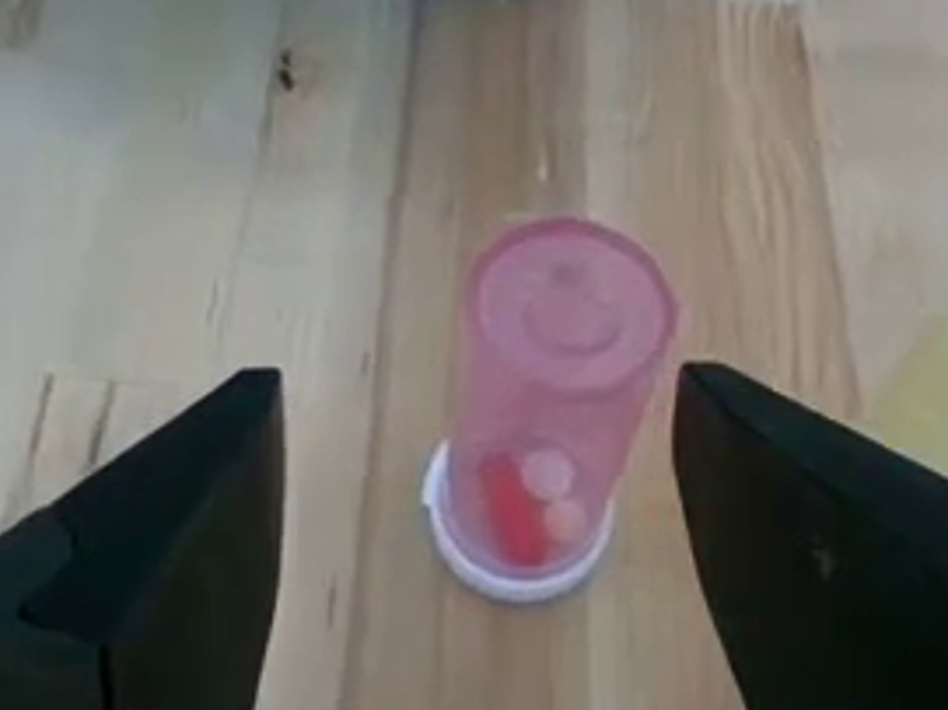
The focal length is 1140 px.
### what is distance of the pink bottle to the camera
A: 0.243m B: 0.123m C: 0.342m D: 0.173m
B: 0.123m

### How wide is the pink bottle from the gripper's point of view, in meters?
0.021m.

